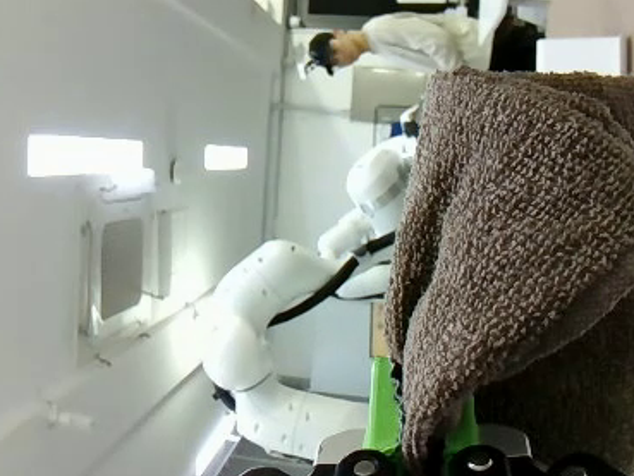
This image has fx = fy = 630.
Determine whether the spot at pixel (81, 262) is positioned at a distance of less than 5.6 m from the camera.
Yes.
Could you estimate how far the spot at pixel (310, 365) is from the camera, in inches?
Roughly 221.5 in.
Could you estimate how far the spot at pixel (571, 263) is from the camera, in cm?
Roughly 10.2 cm.
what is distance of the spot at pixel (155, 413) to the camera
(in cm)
Roughly 367.4 cm.
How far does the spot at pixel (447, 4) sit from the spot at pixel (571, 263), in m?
Roughly 5.056 m.
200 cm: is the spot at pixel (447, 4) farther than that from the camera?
Yes.
